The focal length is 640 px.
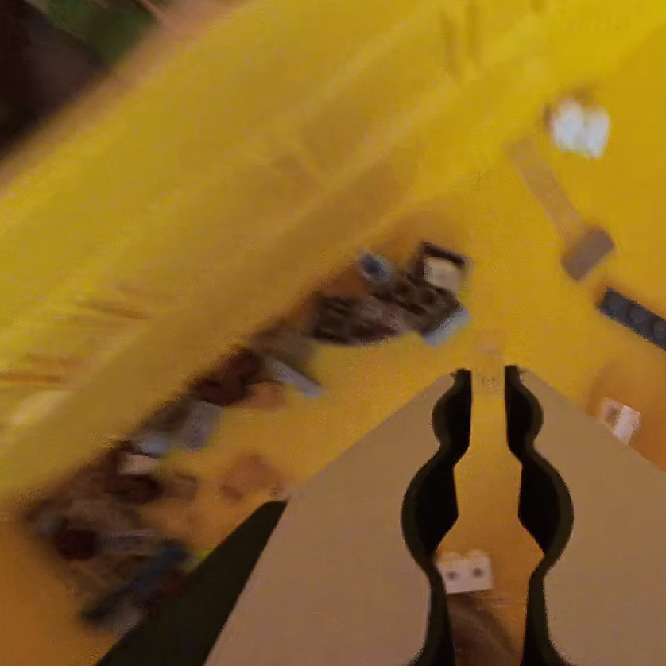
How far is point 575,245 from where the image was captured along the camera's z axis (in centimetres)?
19.2

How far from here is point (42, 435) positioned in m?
0.181

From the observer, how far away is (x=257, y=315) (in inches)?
7.71

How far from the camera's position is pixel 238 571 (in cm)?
8.6

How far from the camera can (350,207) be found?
17.3 cm

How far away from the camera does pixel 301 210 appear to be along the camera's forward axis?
0.160m

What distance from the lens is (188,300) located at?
16.6 centimetres

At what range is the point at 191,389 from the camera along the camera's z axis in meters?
0.208

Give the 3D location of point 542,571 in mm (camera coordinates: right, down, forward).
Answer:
(27, 31, 76)

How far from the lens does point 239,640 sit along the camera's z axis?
0.246ft
